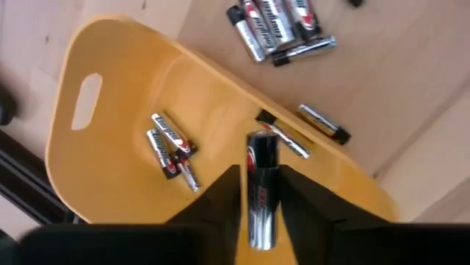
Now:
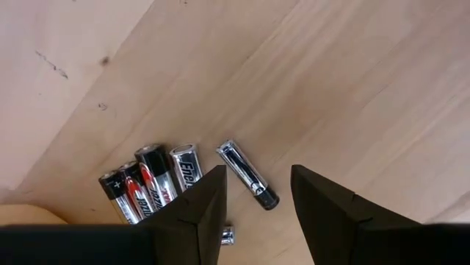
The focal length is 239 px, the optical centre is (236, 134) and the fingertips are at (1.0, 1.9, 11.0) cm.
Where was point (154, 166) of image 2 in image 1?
out of view
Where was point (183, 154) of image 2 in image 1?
out of view
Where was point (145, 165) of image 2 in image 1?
out of view
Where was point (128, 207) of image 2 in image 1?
[246, 29]
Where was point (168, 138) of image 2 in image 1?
out of view
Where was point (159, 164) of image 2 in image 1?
out of view
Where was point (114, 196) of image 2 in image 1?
[235, 21]
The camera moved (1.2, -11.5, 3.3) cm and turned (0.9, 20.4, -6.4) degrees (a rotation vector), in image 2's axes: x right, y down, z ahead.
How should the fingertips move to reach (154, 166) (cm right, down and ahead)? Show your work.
Same point in image 1: out of view, so can't triangulate
Depth by eye ≈ 11.2 cm
Right of the camera = (x − centre x) × depth / focal length = (154 − 236) × 11.2 / 239 = -3.8 cm
Down from the camera = (y − centre y) × depth / focal length = (166 − 134) × 11.2 / 239 = 1.5 cm
From the fingertips = (right, down, depth) − fingertips = (-3.8, 1.5, 11.2) − (1.0, 1.9, 11.0) = (-4.8, -0.4, 0.2) cm
Between the fingers? maybe
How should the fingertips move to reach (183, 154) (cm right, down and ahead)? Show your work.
Same point in image 1: out of view, so can't triangulate
Depth by eye ≈ 11.5 cm
Right of the camera = (x − centre x) × depth / focal length = (183 − 236) × 11.5 / 239 = -2.6 cm
Down from the camera = (y − centre y) × depth / focal length = (154 − 134) × 11.5 / 239 = 1.0 cm
From the fingertips = (right, down, depth) − fingertips = (-2.6, 1.0, 11.5) − (1.0, 1.9, 11.0) = (-3.6, -0.9, 0.5) cm
Between the fingers? maybe
